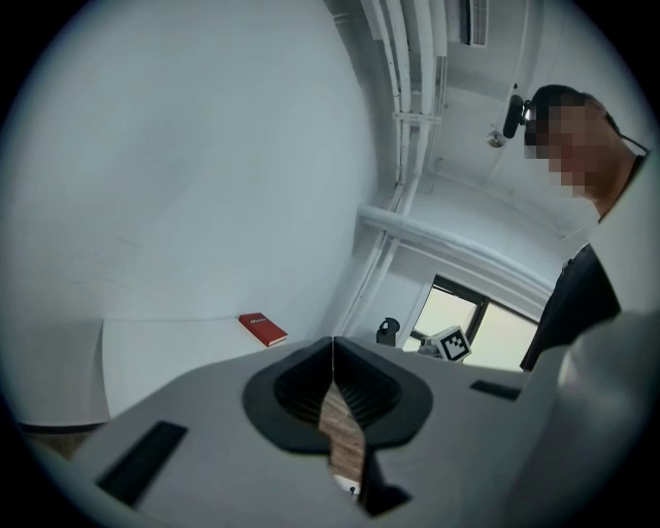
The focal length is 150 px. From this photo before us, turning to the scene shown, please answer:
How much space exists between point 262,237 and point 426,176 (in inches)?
89.33

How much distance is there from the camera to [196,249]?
1.645ft

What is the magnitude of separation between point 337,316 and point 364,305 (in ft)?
1.37

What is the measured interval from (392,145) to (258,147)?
2.05 meters

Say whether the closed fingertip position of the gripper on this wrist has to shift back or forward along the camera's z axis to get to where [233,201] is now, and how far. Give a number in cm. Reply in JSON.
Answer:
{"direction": "forward", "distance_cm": 45.9}

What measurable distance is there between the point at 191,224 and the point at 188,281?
235 mm

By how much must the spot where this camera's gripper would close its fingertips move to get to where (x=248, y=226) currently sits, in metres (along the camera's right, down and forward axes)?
(-0.407, -0.229, 0.569)

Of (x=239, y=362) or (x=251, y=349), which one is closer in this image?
(x=239, y=362)

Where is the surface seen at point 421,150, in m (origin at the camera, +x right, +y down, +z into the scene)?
(0.930, -1.179, 1.273)

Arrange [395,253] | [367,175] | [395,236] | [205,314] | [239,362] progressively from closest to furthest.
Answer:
[239,362], [205,314], [367,175], [395,236], [395,253]

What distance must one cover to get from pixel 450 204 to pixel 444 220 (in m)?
0.26

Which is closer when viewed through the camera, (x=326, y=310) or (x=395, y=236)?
(x=395, y=236)

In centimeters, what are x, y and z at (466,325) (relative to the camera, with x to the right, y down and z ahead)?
(195.2, 90.3, 174.5)

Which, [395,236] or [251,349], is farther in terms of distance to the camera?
[395,236]

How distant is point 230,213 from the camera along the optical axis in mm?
578

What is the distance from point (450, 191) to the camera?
1694 millimetres

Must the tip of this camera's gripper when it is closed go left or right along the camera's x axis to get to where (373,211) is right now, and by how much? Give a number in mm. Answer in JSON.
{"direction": "right", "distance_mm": 465}

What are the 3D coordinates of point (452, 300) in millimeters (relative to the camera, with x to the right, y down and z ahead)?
(1700, 530, 1845)

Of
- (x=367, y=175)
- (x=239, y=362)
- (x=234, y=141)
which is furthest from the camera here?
(x=367, y=175)

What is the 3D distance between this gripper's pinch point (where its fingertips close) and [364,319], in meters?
1.99

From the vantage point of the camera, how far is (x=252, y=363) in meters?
0.07

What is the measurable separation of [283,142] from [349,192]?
2.826 ft

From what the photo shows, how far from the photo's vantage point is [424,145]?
121.2 centimetres

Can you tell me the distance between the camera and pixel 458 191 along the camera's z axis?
5.437ft

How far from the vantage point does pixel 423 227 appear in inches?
56.98

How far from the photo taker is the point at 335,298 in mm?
2045

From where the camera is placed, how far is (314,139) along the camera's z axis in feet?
2.57
